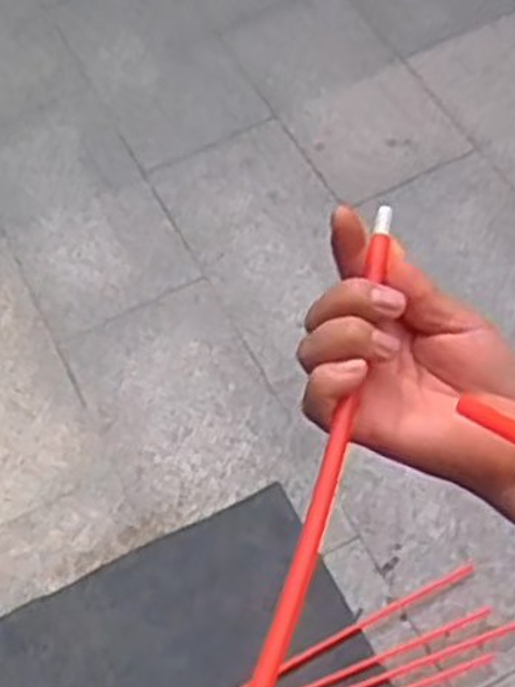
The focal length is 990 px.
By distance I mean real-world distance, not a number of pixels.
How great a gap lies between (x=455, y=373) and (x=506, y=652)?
1109mm

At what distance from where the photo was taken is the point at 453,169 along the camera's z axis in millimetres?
2015

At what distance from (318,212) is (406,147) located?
272mm

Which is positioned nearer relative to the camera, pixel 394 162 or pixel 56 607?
pixel 56 607

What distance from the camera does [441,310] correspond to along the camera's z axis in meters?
0.45

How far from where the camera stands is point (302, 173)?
2009 millimetres

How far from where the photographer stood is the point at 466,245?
185.7 centimetres

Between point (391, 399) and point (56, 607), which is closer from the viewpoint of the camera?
point (391, 399)

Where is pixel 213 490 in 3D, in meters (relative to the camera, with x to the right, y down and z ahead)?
(-0.072, 0.244, 1.630)

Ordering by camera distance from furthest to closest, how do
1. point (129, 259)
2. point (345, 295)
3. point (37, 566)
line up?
point (129, 259) → point (37, 566) → point (345, 295)

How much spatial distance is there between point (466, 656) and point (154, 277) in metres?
0.92

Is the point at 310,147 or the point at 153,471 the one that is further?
the point at 310,147

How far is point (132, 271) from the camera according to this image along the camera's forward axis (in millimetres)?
1935

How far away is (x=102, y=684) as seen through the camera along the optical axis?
1.44m

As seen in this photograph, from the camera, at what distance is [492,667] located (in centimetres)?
141.7

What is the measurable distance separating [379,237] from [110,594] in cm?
115.9

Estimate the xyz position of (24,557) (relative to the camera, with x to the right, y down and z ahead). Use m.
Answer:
(-0.376, 0.346, 1.601)

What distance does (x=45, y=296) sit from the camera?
6.249 feet

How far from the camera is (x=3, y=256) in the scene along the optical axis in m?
1.94

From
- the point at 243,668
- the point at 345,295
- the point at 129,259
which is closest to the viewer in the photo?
the point at 345,295

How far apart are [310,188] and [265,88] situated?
342mm

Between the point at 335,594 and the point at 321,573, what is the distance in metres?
0.04

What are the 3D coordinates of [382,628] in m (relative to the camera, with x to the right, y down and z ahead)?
(0.187, 0.426, 1.443)
